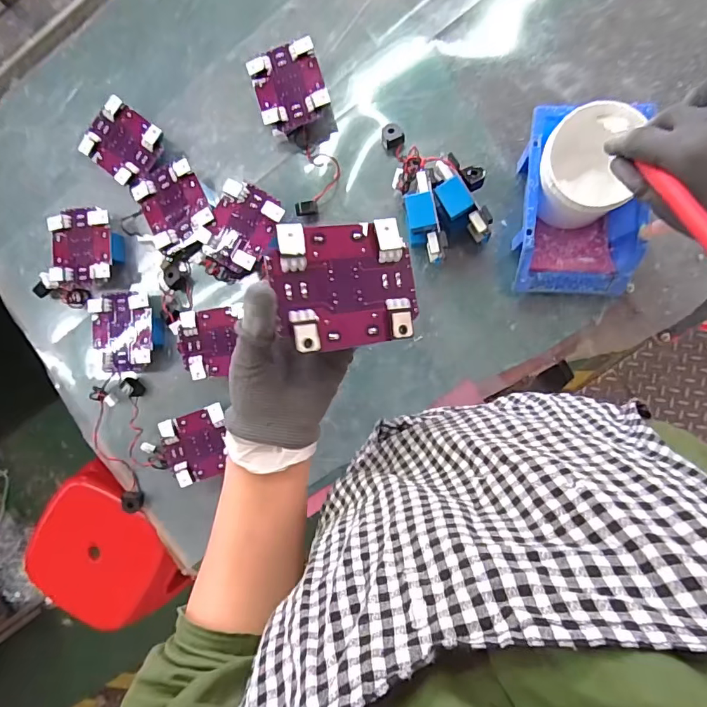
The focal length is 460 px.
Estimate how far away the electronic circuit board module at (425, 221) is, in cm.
49.3
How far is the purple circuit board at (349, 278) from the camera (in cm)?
30.2
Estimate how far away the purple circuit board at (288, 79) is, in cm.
54.3
